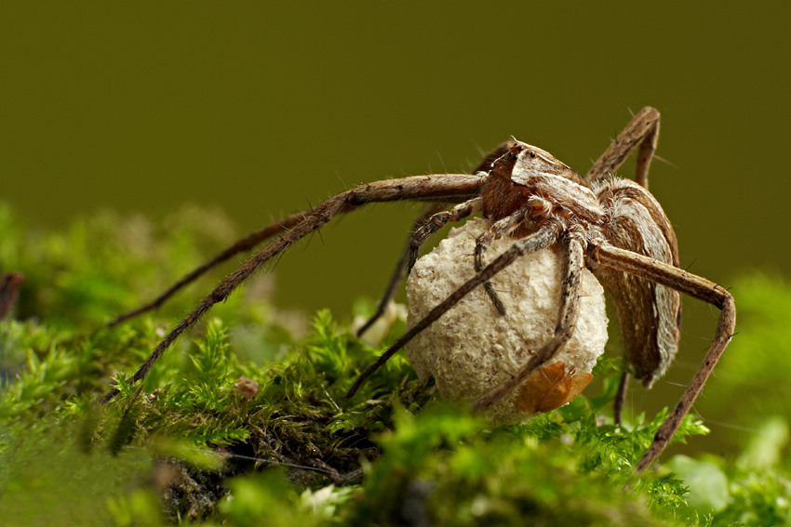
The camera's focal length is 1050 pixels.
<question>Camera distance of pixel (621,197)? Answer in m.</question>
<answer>0.053 meters</answer>
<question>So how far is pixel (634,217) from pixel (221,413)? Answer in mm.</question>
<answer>22 millimeters</answer>
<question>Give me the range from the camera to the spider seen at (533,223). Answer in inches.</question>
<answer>2.0 inches</answer>
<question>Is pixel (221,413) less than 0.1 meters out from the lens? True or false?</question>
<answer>true</answer>
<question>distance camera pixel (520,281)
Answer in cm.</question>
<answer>4.7 centimeters</answer>
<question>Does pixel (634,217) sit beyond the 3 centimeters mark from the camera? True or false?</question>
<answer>true</answer>
